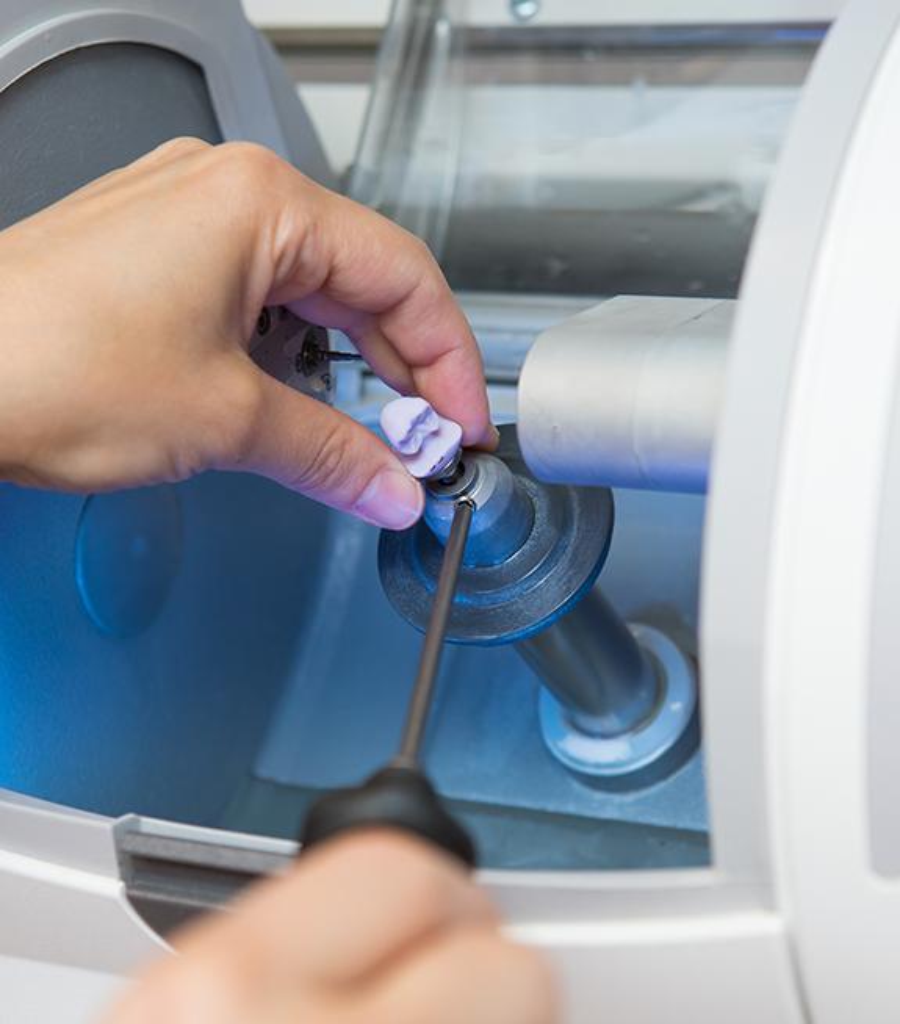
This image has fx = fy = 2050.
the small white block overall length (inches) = 0.9
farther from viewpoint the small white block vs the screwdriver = small white block
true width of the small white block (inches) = 0.7
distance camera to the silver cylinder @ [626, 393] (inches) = 20.4
